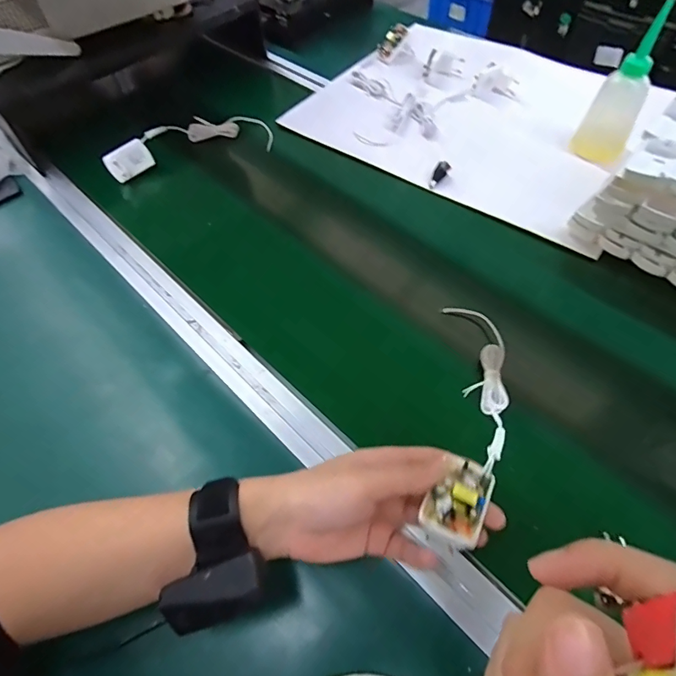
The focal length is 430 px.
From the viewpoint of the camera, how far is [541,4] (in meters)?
2.15

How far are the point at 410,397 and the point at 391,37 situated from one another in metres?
0.65

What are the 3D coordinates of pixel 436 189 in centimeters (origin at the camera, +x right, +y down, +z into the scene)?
(13.5, -20.5, 59.6)

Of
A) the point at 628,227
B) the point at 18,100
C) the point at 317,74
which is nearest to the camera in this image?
the point at 628,227

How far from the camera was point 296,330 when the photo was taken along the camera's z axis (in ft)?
2.92

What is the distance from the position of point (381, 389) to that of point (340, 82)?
532 millimetres

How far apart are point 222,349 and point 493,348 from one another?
28.2 cm

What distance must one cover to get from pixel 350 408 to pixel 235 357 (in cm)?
26.6

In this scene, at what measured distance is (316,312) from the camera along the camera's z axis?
2.919 ft

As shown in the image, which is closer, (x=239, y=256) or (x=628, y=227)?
(x=628, y=227)

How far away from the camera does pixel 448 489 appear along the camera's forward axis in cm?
29.5

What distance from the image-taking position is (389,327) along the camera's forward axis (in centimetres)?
66.4

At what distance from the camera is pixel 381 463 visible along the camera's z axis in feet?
1.00

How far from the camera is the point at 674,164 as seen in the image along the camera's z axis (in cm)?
43.6

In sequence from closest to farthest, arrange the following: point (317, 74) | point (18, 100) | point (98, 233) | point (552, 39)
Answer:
point (98, 233)
point (18, 100)
point (317, 74)
point (552, 39)

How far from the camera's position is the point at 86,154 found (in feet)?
2.81

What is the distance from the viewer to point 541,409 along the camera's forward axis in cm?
49.4

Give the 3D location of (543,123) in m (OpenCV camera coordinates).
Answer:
(0.314, -0.328, 0.663)

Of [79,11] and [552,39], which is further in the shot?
[552,39]

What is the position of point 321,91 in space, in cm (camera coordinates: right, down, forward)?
(-2.8, -42.2, 73.7)

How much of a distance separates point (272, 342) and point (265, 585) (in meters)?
0.56

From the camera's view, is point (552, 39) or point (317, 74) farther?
point (552, 39)

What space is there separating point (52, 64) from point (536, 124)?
738 millimetres
